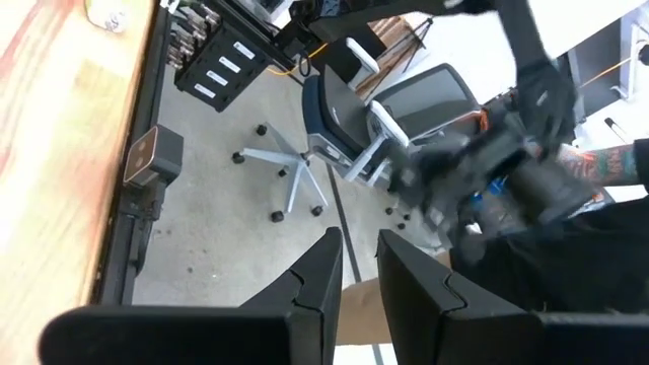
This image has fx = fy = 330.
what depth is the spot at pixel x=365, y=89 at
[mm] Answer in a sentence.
The spot at pixel x=365, y=89 is at a depth of 3557 mm.

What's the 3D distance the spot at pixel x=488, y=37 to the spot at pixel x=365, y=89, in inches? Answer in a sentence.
The Euclidean distance from the spot at pixel x=488, y=37 to the spot at pixel x=365, y=89 measures 49.1 in.

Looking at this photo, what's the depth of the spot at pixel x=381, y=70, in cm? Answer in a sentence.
The camera is separated from the spot at pixel x=381, y=70 by 361.3 cm.

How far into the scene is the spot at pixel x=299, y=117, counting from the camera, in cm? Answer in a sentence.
The depth of the spot at pixel x=299, y=117 is 267.7 cm.

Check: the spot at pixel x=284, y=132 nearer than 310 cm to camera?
yes

